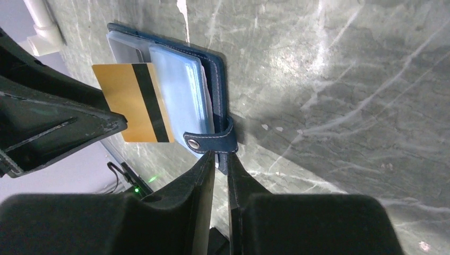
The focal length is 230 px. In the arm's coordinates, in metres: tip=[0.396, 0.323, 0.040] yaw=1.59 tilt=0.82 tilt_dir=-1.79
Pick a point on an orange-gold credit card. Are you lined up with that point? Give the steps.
Orange-gold credit card: pixel (127, 79)
Spot straight below the gripper: (245, 138)
Offset right in the picture ≈ -0.105 m
Offset up in the picture ≈ 0.018 m
Picture right, in the arm's axes = (cos(yaw), sin(yaw)) = (cos(1.59), sin(1.59)) = (-0.019, 1.000)
Picture up, in the arm's axes = (-sin(yaw), cos(yaw)) = (-1.000, -0.019)
Move = offset right * picture right + offset up * picture up = -0.105 * (-0.019, 1.000) + 0.018 * (-1.000, -0.019) = (-0.016, -0.105) m
Goal = tip + move = (0.396, 0.323) + (-0.016, -0.105) = (0.380, 0.218) m
Distance to move = sqrt((-0.016)^2 + (-0.105)^2) = 0.106 m
Lined up (within 0.02 m)? 0.106 >= 0.02, so no
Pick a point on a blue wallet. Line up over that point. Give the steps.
Blue wallet: pixel (219, 142)
Spot straight below the gripper: (245, 138)
Offset right in the picture ≈ -0.011 m
Offset up in the picture ≈ -0.002 m
Picture right, in the arm's axes = (cos(yaw), sin(yaw)) = (cos(1.59), sin(1.59)) = (-0.019, 1.000)
Picture up, in the arm's axes = (-sin(yaw), cos(yaw)) = (-1.000, -0.019)
Move = offset right * picture right + offset up * picture up = -0.011 * (-0.019, 1.000) + (-0.002) * (-1.000, -0.019) = (0.002, -0.011) m
Goal = tip + move = (0.396, 0.323) + (0.002, -0.011) = (0.398, 0.312) m
Distance to move = sqrt(0.002^2 + (-0.011)^2) = 0.011 m
Lined up before moving (within 0.02 m)? 0.011 < 0.02, so yes
